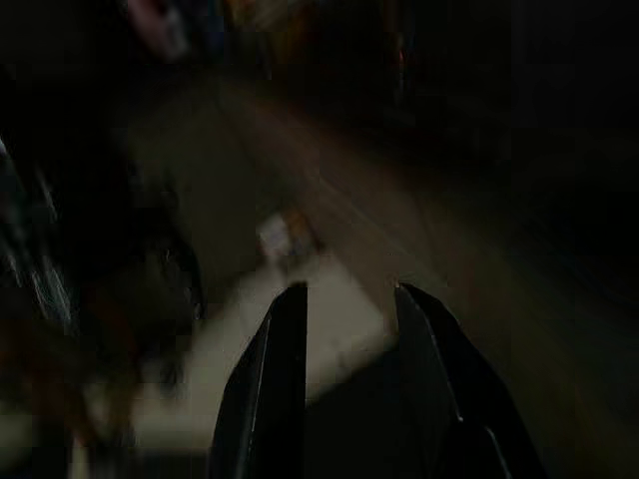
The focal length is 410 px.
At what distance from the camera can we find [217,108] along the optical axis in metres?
0.87

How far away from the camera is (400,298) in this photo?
0.351 ft

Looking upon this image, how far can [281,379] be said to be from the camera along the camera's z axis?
73 mm

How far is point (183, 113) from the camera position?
92.0 cm

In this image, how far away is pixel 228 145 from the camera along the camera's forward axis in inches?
38.12

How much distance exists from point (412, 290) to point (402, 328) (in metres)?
0.01

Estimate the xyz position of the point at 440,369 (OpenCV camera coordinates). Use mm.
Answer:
(23, 26, 74)

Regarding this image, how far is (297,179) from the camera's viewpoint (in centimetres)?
81.1

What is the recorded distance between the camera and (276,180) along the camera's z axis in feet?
2.84

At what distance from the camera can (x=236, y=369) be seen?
8.2 centimetres

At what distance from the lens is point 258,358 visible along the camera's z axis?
76 millimetres

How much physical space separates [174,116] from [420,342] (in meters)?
0.93

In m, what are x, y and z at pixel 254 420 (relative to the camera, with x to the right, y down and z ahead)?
(-0.011, 0.031, 0.066)

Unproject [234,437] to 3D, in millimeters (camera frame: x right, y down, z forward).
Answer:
(-14, 34, 65)
